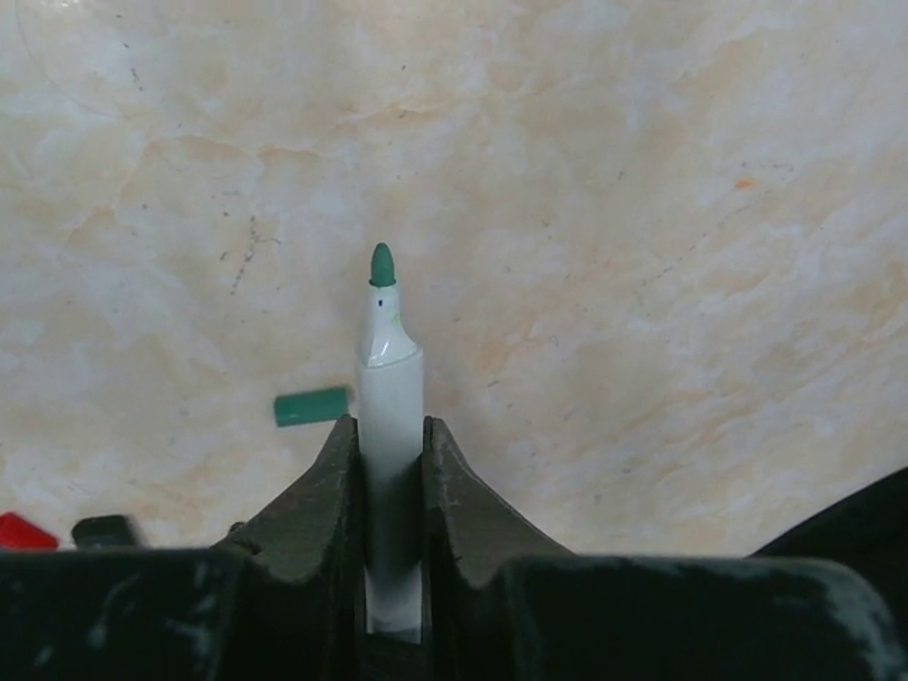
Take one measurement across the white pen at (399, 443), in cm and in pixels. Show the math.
Physical span ≈ 1.2 cm
Endpoints: (359, 443), (422, 443)
Apparent span = 422 - 359 = 63 px
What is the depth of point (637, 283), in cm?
25.2
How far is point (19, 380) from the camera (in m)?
0.227
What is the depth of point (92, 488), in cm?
27.1
